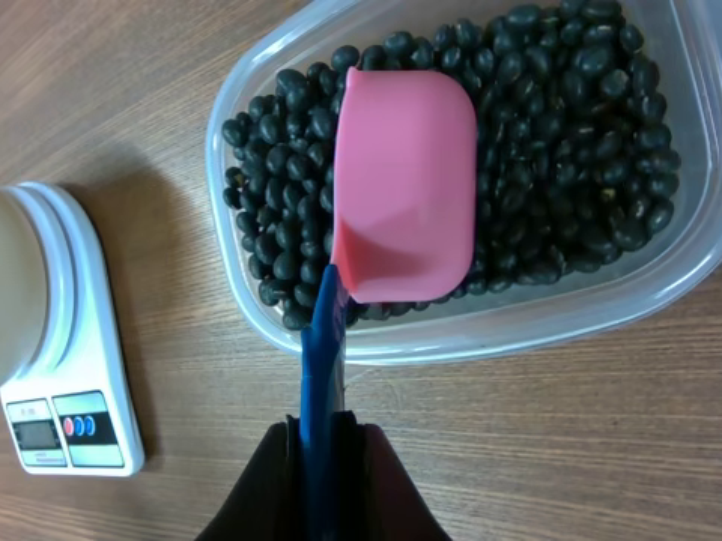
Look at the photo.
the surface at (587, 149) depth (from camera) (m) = 0.161
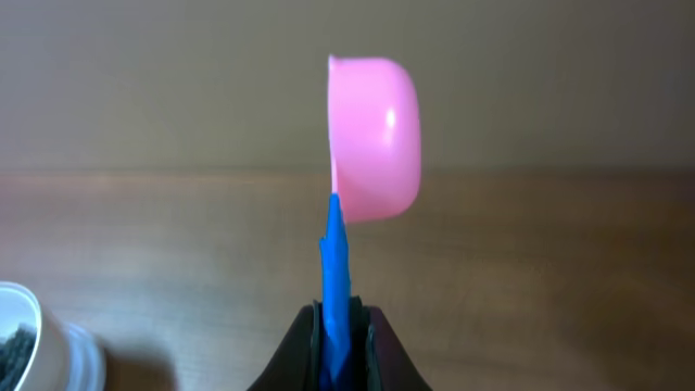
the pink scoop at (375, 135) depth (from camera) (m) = 0.120
